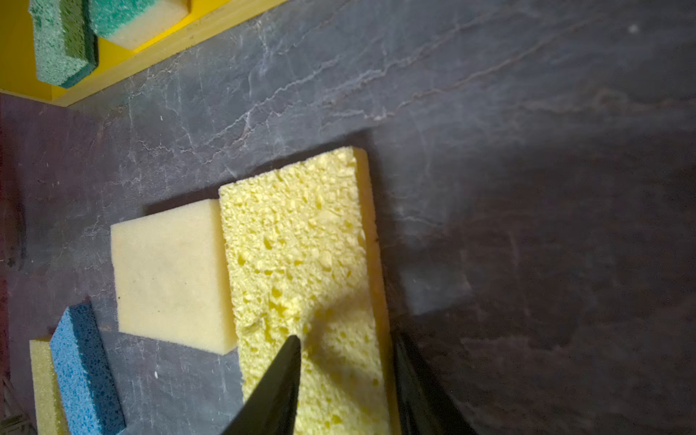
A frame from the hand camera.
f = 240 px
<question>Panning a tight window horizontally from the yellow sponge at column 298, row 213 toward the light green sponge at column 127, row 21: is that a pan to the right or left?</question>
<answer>Left.</answer>
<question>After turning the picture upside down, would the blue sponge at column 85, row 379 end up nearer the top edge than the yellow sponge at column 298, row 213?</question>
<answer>Yes.</answer>
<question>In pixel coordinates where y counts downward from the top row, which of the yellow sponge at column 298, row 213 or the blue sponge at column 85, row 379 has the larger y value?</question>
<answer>The blue sponge.</answer>
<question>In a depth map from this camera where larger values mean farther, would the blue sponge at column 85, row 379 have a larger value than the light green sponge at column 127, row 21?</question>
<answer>Yes.</answer>
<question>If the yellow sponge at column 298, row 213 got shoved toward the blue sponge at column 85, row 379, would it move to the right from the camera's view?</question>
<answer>No.</answer>
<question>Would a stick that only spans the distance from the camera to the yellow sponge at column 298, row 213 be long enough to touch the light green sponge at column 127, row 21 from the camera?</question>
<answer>No.</answer>
